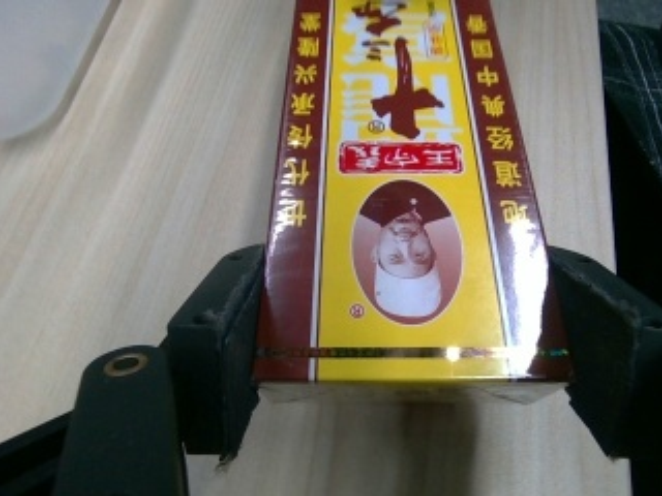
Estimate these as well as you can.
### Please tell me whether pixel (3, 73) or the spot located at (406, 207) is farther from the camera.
pixel (3, 73)

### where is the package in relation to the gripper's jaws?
between the two jaws

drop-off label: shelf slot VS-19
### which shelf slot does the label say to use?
VS-19

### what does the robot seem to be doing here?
it seems to be gripping a packaged item over a wooden-looking table.

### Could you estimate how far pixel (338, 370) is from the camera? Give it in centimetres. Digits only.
7.4

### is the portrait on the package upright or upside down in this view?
upside down

